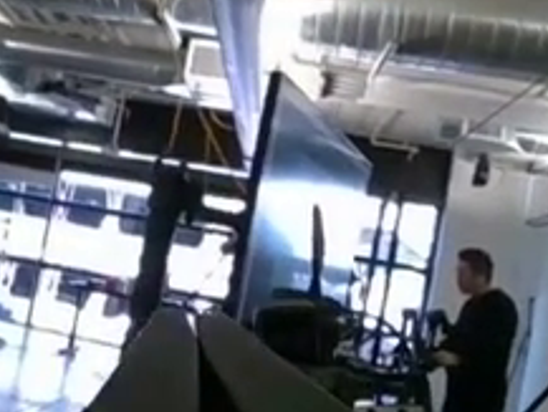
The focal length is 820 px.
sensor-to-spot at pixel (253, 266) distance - 1.21m
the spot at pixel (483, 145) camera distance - 5.82m
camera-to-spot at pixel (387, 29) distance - 4.15m
